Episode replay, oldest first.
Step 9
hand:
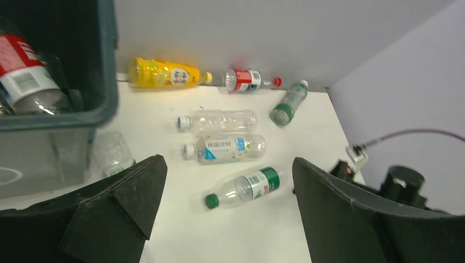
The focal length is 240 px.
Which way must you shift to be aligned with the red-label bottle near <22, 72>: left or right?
Left.
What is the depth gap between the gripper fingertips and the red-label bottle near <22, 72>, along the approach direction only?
Roughly 7.1 in.
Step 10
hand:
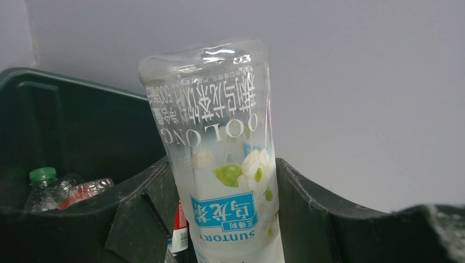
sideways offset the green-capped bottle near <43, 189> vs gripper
Left by 11.8 in.
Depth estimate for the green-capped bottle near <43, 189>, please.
Roughly 14.6 in.
